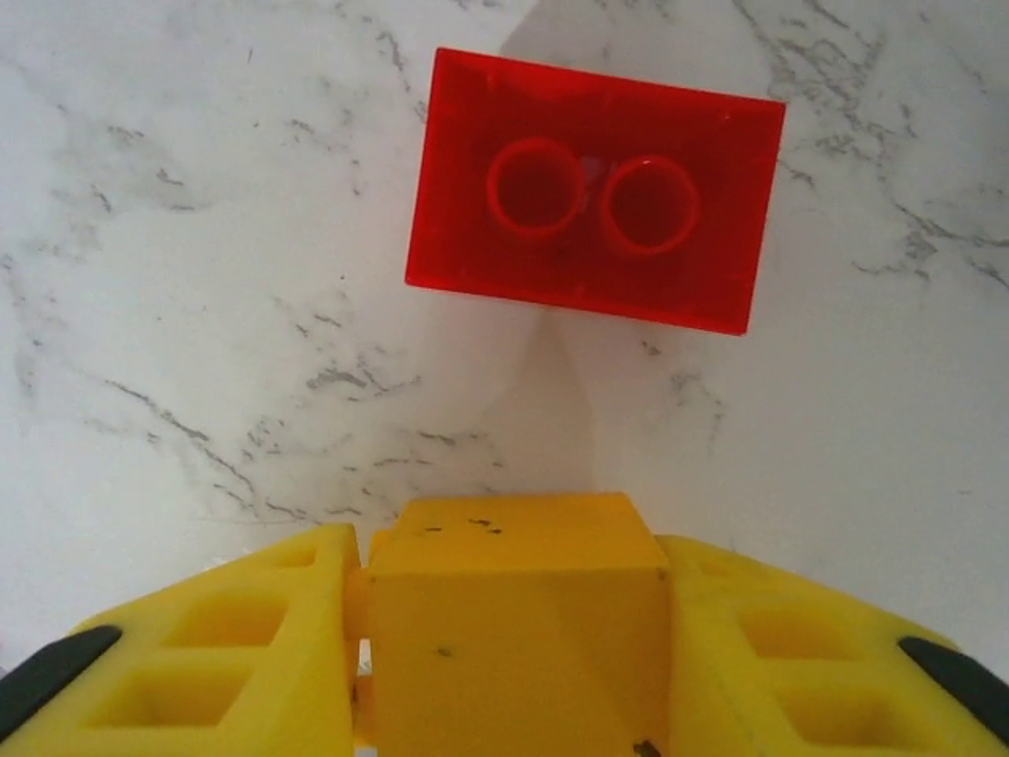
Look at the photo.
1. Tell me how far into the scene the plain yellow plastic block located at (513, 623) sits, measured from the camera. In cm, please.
8.0 centimeters.
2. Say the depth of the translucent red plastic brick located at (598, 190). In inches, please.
3.4 inches.
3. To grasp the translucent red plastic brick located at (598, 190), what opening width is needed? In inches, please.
1.2 inches.
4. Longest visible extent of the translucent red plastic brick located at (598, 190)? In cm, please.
4.8 centimeters.
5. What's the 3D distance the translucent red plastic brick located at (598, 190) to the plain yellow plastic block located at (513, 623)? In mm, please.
59 millimeters.
